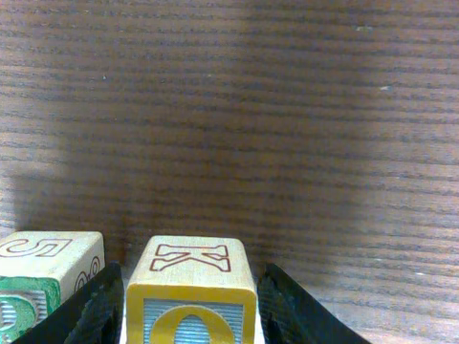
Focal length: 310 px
The sideways correction needed to align the end effector with the block seen at (4, 290) is 1.6 in to the left.
